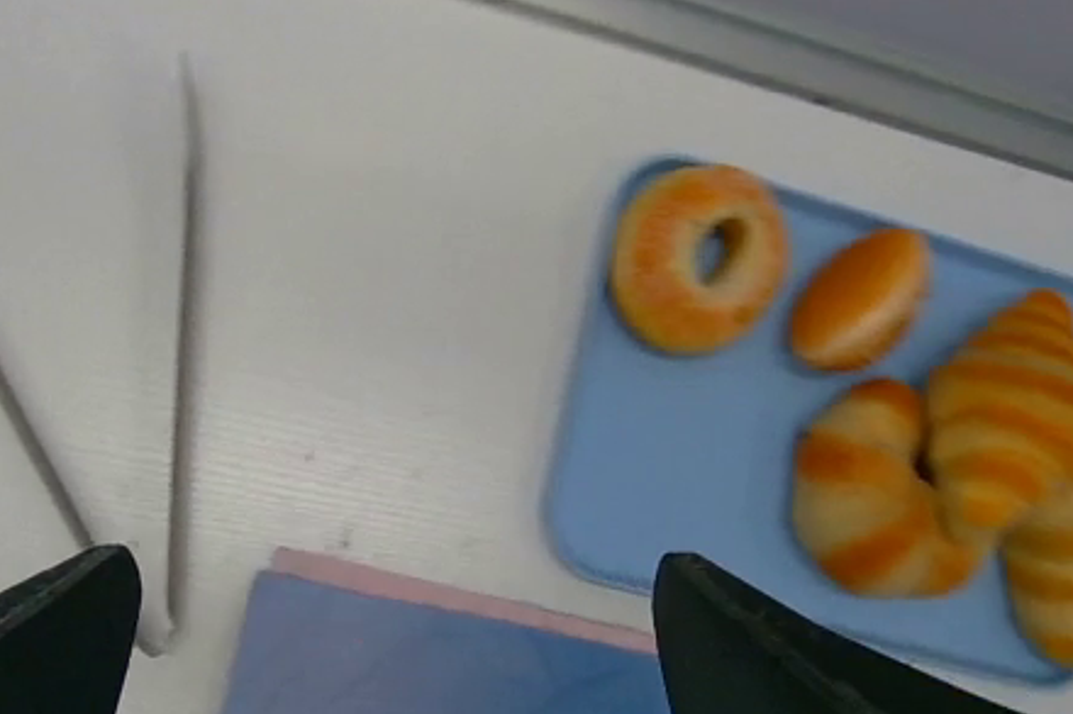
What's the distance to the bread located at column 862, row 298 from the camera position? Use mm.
449 millimetres
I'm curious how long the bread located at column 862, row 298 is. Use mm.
80 millimetres
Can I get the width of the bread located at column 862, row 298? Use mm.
51 millimetres
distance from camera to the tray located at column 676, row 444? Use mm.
473 millimetres
